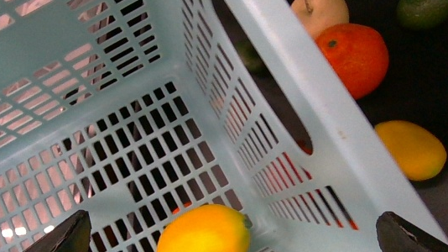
Query: vertical distance from gripper axis to the lemon (gripper frame)? Answer in centimeters.
Result: down by 13.2
Query: Lateral offset, tool tip to the pale blue basket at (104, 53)? Answer in centimeters.
Result: left by 9.6
Query: Camera distance of the lemon? Answer in centimeters. Digits only.
Result: 26.8
Query: What is the projected distance from the fingertips to the pale blue basket along the approach direction? Answer in centimeters. Digits only.
Result: 22.1
